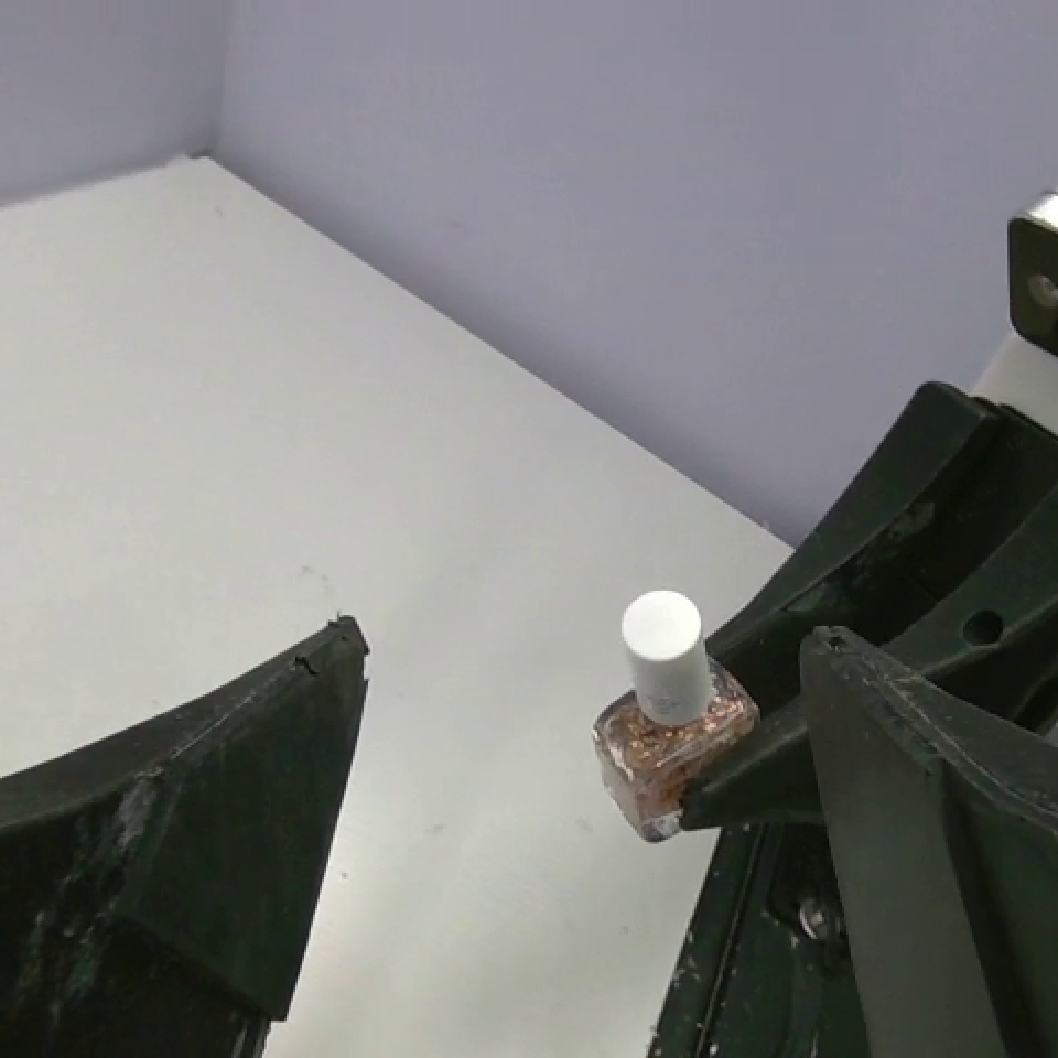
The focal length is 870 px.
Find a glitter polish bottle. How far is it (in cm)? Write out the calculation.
Pixel: (686, 715)
Edge pixels: (597, 752), (727, 673)
Apparent span = sqrt((727 - 597)^2 + (752 - 673)^2) = 152 px
Physical span: about 3.4 cm
Distance = focal length * physical span / apparent span = 870 * 3.4 / 152 = 19.5 cm
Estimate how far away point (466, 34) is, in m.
0.71
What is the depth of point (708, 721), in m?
0.19
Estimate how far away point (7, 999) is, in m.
0.06
